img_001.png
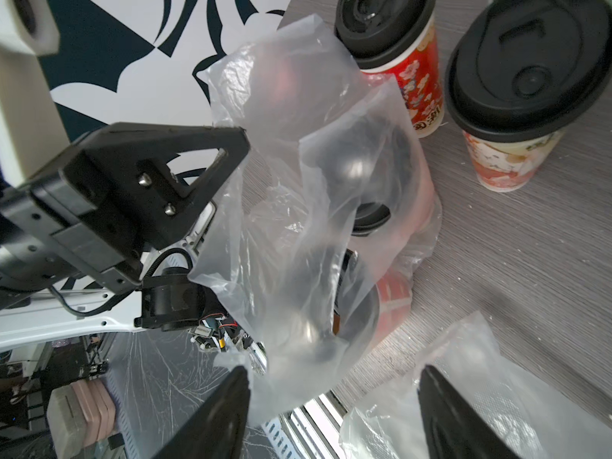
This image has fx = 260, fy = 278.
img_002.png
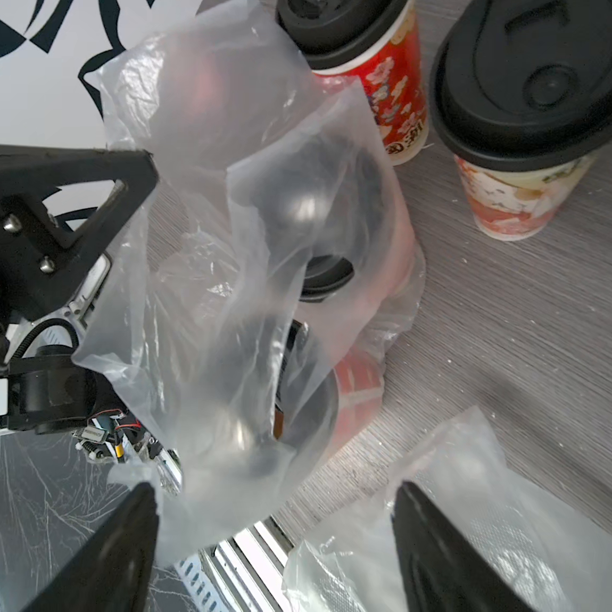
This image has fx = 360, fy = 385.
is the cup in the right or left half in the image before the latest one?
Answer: right
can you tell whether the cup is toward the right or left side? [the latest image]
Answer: right
